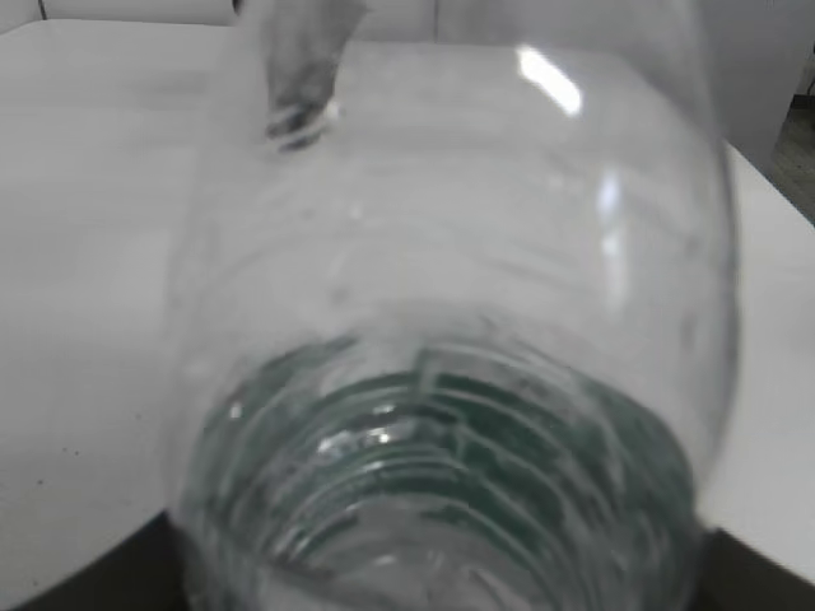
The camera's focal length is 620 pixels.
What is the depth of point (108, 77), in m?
0.462
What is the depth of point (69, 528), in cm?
17.0
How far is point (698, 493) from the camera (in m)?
0.190
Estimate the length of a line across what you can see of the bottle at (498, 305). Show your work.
Real size ≈ 22.9 cm
Edges: (172, 305), (735, 305)
Size in the image = 735 - 172 = 563 px
